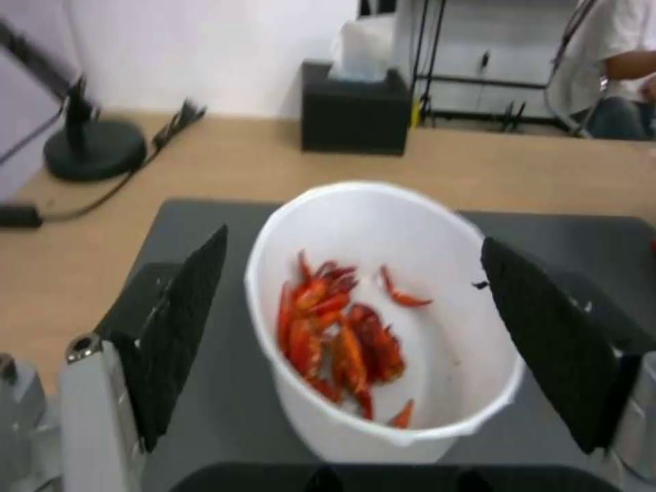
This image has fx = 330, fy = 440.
the spot at pixel (239, 419) distance from viewpoint (cm): 29.9
the spot at pixel (370, 118) camera distance (cm): 61.0
camera distance difference the spot at pixel (488, 192) vs the spot at pixel (548, 331) (cm): 50.2
d(the spot at pixel (213, 411), the spot at pixel (522, 24)) (cm): 329.3
